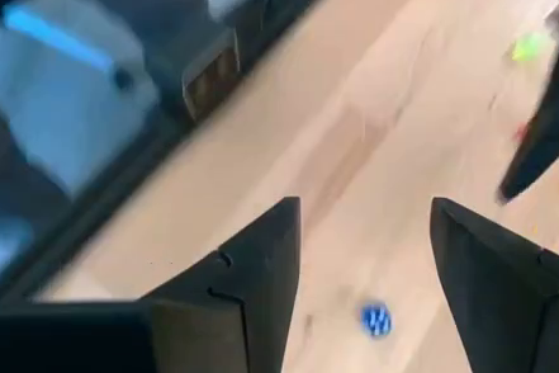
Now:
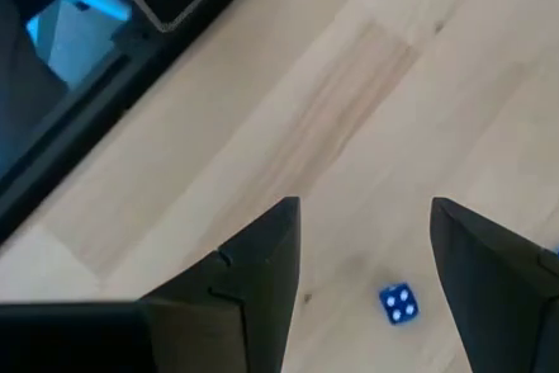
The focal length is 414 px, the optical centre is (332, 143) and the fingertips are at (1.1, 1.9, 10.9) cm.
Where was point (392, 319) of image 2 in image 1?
[373, 335]
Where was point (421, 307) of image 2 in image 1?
[394, 325]
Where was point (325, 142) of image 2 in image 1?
[318, 201]
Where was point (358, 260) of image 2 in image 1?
[346, 290]
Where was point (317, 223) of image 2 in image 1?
[315, 262]
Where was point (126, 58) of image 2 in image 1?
[154, 134]
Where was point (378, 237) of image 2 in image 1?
[361, 271]
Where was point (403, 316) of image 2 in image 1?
[381, 333]
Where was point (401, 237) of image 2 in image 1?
[379, 271]
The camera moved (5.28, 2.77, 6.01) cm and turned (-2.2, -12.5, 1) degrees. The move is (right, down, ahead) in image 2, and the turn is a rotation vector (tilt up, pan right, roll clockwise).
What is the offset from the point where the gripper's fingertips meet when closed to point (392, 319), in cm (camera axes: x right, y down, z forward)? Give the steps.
In image 1: (373, 335)
Lens distortion: small
Corrected for the turn = (373, 335) rotated by (2.2, 12.5, -1) degrees = (470, 323)
Disparity in x = 470 − 392 = 78 px
Pixels from centre = 470 − 332 = 138 px
Depth = (focal length × move right − pixels from centre × move ahead) ÷ disparity = (414 × 5.28 − 138 × 6.01) ÷ 78 = (2185.92 − 829.38) ÷ 78 = 1356.54 ÷ 78 = 17.4 cm
Right of the camera = (x − centre x) × depth ÷ focal length = (392 − 332) × 17.4 ÷ 414 = 2.5 cm
Down from the camera = (y − centre y) × depth ÷ focal length = (319 − 143) × 17.4 ÷ 414 = 7.4 cm
From the fingertips = (right, down, depth) − fingertips = (2.5, 7.4, 17.4) − (1.1, 1.9, 10.9) = (1.4, 5.5, 6.5) cm
Would the fingertips close on that exact spot? no
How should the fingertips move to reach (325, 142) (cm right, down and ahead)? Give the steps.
In image 1: (318, 201)
Lens distortion: small
Corrected for the turn = (318, 201) rotated by (2.2, 12.5, -1) degrees = (410, 185)
Disparity in x = 410 − 325 = 85 px
Pixels from centre = 410 − 332 = 78 px
Depth = (focal length × move right − pixels from centre × move ahead) ÷ disparity = (414 × 5.28 − 78 × 6.01) ÷ 85 = (2185.92 − 468.78) ÷ 85 = 1717.14 ÷ 85 = 20.2 cm
Right of the camera = (x − centre x) × depth ÷ focal length = (325 − 332) × 20.2 ÷ 414 = -0.3 cm
Down from the camera = (y − centre y) × depth ÷ focal length = (142 − 143) × 20.2 ÷ 414 = 0.0 cm
From the fingertips = (right, down, depth) − fingertips = (-0.3, 0.0, 20.2) − (1.1, 1.9, 10.9) = (-1.4, -1.9, 9.3) cm
Would the fingertips close on that exact spot? no
